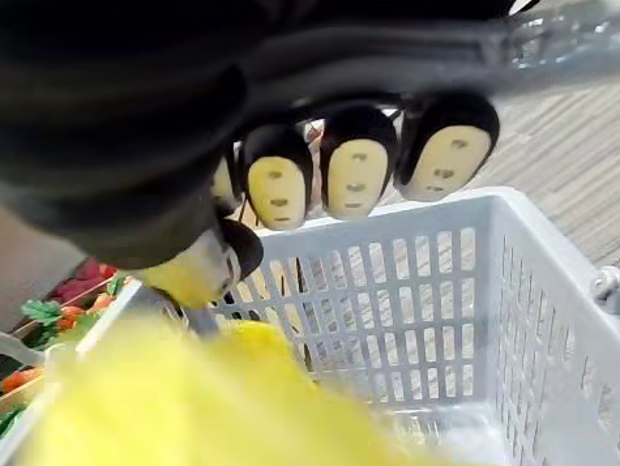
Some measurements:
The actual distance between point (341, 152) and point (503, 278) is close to 214 mm.
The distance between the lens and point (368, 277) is 268 mm.
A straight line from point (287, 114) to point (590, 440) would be 176 mm long.
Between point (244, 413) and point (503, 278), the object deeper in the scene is point (503, 278).
